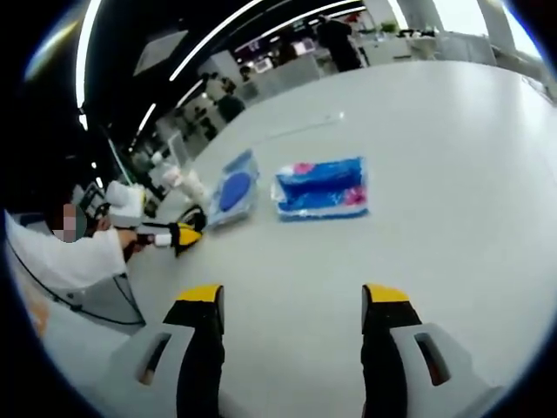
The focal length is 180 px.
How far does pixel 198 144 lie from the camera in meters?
4.019

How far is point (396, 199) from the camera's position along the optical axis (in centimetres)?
19.3

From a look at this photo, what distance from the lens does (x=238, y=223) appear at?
0.310 metres

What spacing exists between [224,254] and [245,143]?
412mm

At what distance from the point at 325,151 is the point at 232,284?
273mm

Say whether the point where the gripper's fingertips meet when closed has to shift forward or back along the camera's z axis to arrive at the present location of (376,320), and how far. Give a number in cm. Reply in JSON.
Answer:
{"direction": "back", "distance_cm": 6.4}

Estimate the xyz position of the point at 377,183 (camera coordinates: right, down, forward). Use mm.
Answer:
(119, -27, 224)

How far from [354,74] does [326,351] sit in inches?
35.43

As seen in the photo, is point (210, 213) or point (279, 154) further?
point (279, 154)

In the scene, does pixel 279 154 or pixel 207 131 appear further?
pixel 207 131

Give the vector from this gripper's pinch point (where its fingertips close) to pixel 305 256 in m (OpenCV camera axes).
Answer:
(0.010, 0.006, 0.079)

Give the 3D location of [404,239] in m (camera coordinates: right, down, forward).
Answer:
(0.120, 0.037, 0.160)

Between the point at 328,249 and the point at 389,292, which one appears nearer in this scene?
the point at 389,292

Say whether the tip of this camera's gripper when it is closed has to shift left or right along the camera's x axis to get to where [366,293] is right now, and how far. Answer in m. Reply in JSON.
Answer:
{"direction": "right", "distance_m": 0.032}

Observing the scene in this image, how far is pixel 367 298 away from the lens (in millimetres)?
80

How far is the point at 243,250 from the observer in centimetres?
26.1

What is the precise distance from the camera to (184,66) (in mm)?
2981

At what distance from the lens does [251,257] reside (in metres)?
0.245

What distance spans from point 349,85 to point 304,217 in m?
0.565

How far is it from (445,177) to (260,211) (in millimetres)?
283

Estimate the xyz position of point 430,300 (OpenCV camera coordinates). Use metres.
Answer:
(0.125, 0.086, 0.108)

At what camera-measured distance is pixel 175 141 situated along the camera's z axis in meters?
1.316

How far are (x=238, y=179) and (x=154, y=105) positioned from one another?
5.100m

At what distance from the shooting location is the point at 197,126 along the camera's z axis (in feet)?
13.047

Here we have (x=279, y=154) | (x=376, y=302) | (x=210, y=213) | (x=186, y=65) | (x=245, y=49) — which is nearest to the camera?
(x=376, y=302)

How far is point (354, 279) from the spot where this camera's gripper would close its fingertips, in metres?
0.067

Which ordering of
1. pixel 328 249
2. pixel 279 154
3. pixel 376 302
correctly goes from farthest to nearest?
pixel 279 154 → pixel 328 249 → pixel 376 302
